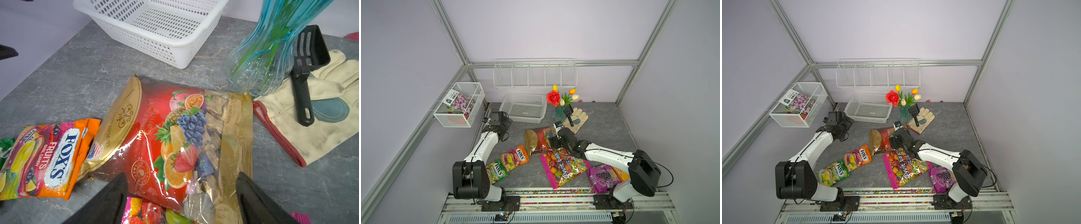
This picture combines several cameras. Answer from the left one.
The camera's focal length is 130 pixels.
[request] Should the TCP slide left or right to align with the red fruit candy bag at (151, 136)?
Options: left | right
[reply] left
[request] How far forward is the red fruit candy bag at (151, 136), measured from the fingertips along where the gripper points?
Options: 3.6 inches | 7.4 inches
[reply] 3.6 inches
